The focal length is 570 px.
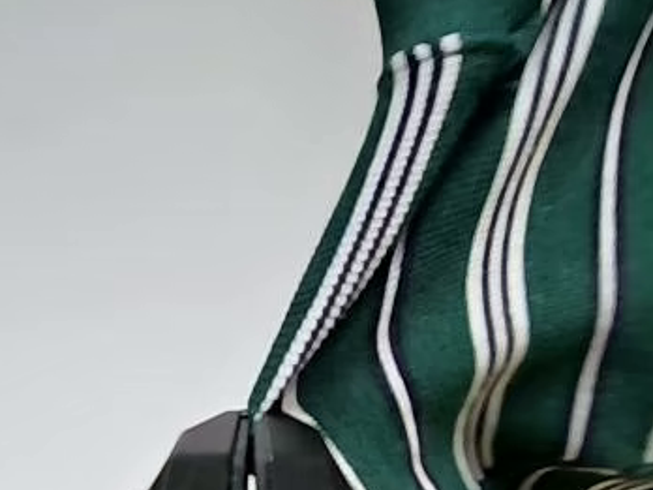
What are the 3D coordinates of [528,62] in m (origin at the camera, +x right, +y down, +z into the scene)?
(0.030, -0.027, 0.101)

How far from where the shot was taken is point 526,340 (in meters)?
0.099

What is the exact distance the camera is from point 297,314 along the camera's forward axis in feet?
0.305

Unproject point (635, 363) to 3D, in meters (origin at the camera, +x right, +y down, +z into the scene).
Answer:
(0.047, 0.019, 0.094)

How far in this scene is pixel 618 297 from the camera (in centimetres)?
9.4

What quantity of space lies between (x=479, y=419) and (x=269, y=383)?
41 mm

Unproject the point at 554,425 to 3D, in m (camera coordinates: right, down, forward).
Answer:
(0.040, 0.032, 0.103)

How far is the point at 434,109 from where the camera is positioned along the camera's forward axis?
3.87 inches

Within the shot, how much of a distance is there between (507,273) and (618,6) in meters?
0.041

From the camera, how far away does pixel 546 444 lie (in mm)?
106

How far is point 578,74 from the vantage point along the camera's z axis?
0.335 feet

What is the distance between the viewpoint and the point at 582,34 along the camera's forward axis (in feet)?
0.324

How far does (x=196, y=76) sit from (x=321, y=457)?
1.546 ft

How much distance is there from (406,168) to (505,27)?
2.5cm

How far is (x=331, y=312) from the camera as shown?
92 mm

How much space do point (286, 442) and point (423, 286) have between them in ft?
0.130

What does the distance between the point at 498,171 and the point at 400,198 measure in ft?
0.060

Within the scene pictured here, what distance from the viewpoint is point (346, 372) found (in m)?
0.099
